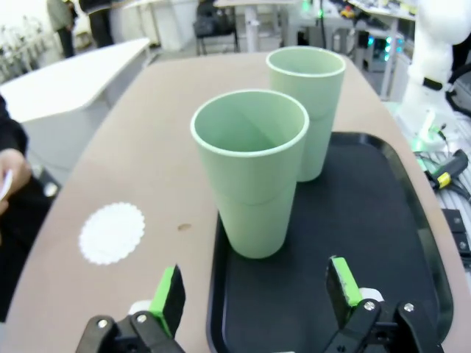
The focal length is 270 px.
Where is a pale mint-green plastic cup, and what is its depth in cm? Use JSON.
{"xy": [249, 132], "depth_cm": 24.1}
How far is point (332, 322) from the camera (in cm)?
22.7
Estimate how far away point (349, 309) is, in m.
0.096
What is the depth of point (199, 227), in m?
0.324
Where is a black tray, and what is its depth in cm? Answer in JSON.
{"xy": [360, 212], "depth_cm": 31.2}
